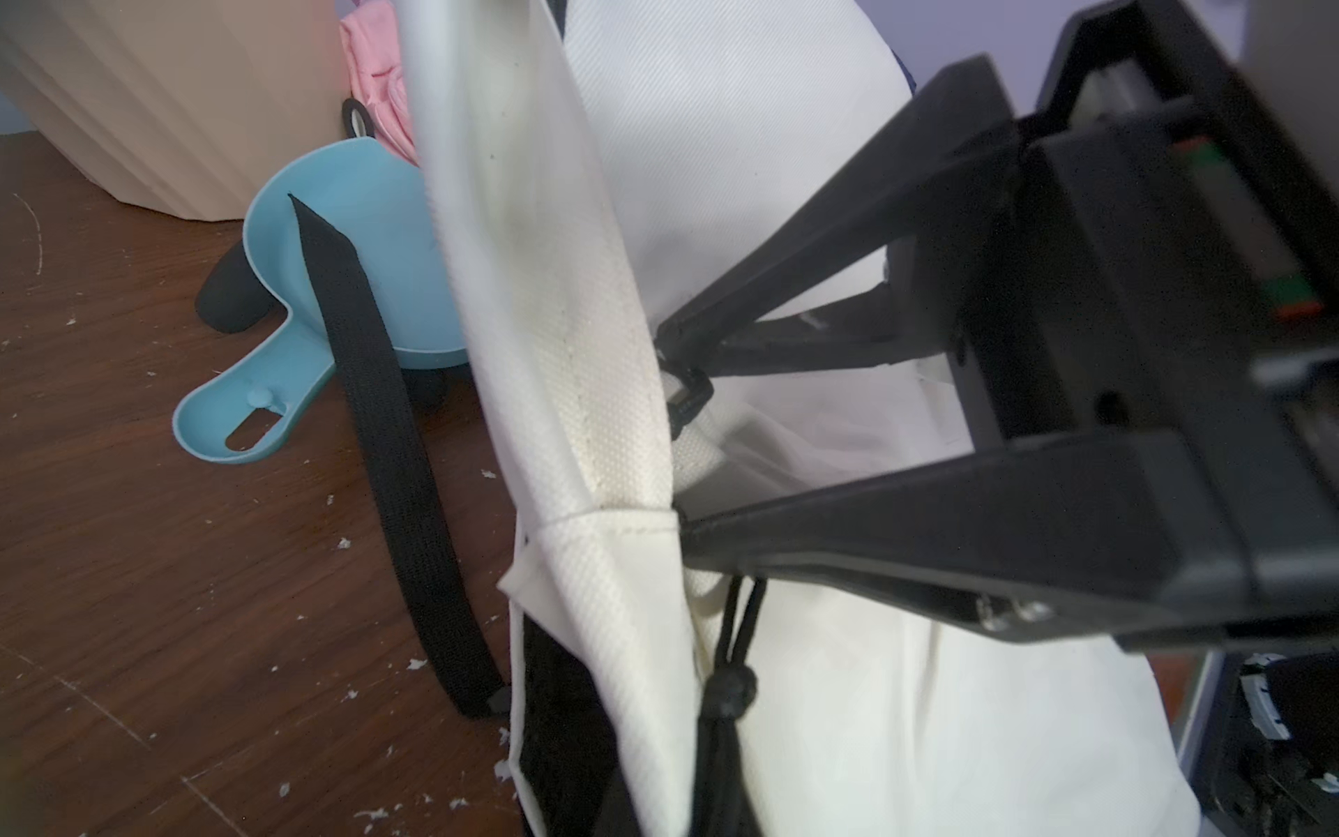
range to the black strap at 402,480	221 millimetres
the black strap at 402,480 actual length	260 millimetres
